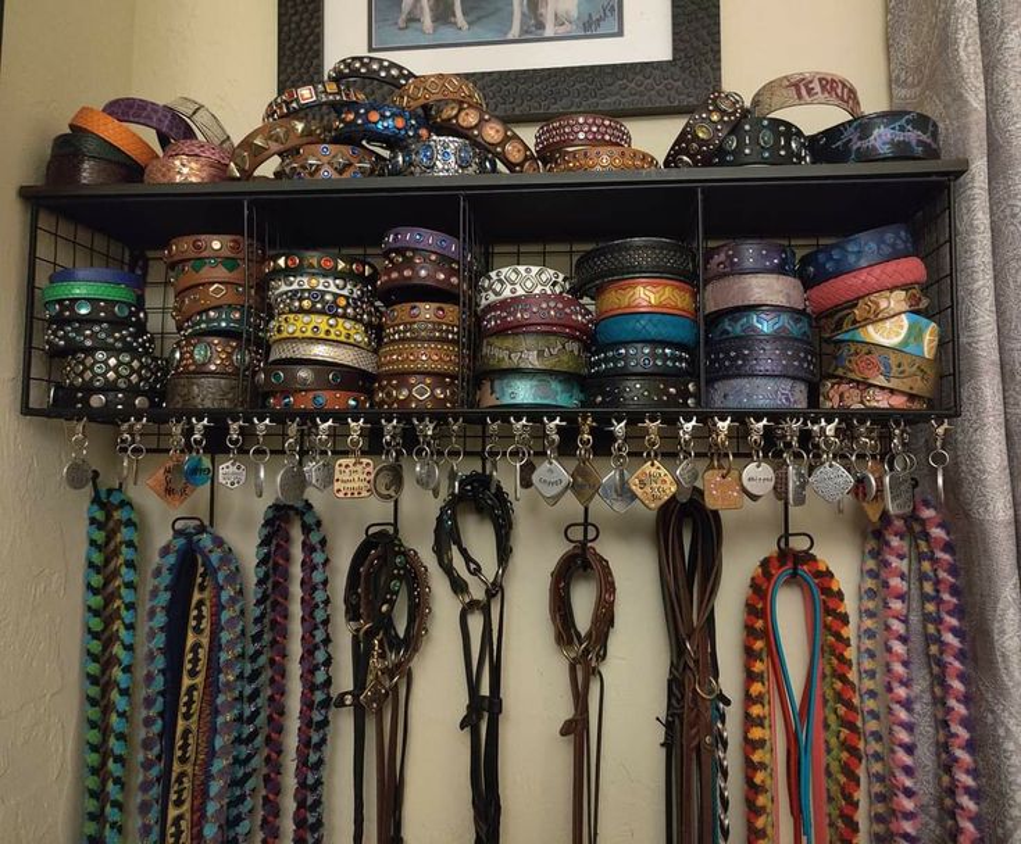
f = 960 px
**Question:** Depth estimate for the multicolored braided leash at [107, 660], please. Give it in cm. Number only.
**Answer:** 91.1

